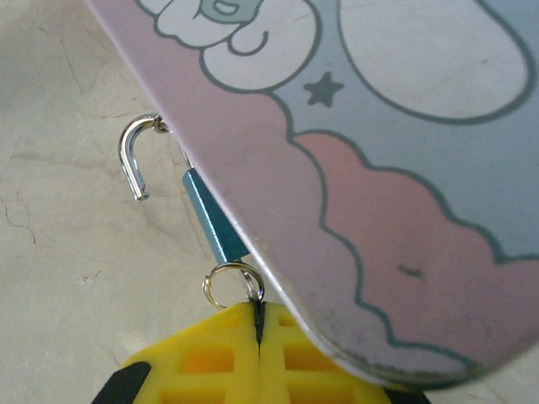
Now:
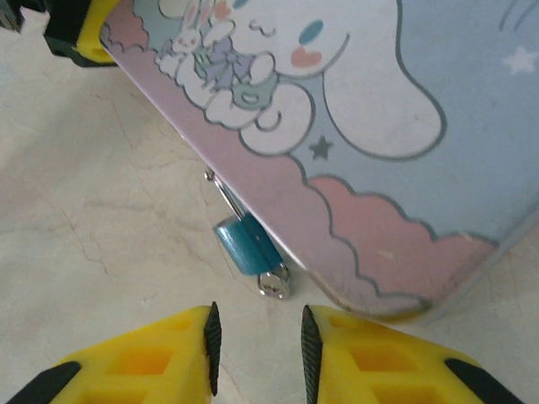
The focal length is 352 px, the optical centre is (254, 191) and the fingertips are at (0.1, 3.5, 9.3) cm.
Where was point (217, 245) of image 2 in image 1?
[186, 215]
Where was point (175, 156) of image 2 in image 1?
[138, 106]
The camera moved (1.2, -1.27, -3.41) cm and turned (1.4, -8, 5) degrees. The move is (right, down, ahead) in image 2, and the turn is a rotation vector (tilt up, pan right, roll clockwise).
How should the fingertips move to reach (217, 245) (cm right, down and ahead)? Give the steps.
Same point in image 1: (186, 215)
Lens distortion: small
Corrected for the turn = (186, 215) rotated by (-1.4, 8, -5) degrees = (238, 227)
Parallax in x = 238 - 217 = 21 px
Pixels from centre = 238 - 254 = -16 px
Depth = (focal length * move right - pixels from centre * move ahead) / parallax = (352 * 1.2 - (-16) * (-3.41)) / 21 = (422.4 - 54.56) / 21 = 367.84 / 21 = 17.5 cm
Right of the camera = (x - centre x) * depth / focal length = (217 - 254) * 17.5 / 352 = -1.8 cm
Down from the camera = (y - centre y) * depth / focal length = (245 - 191) * 17.5 / 352 = 2.7 cm
Offset = (right, down, depth) - fingertips = (-1.8, 2.7, 17.5) - (0.1, 3.5, 9.3) = (-1.9, -0.8, 8.2) cm
Would closing now pinch that exact spot? no
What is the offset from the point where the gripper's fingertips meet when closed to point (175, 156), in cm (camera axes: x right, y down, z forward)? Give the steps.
Same point in image 1: (138, 106)
Lens distortion: small
Corrected for the turn = (138, 106) rotated by (-1.4, 8, -5) degrees = (185, 126)
Parallax in y = 126 - 156 = -30 px
Pixels from centre = 126 - 191 = -65 px
Depth = (focal length * move down - pixels from centre * move ahead) / parallax = (352 * (-1.27) - (-65) * (-3.41)) / (-30) = (-447.04 - 221.65) / (-30) = -668.69 / (-30) = 22.3 cm
Right of the camera = (x - centre x) * depth / focal length = (175 - 254) * 22.3 / 352 = -5.0 cm
Down from the camera = (y - centre y) * depth / focal length = (156 - 191) * 22.3 / 352 = -2.2 cm
Offset = (right, down, depth) - fingertips = (-5.0, -2.2, 22.3) - (0.1, 3.5, 9.3) = (-5.1, -5.7, 13.0) cm
Would closing now pinch that exact spot? no
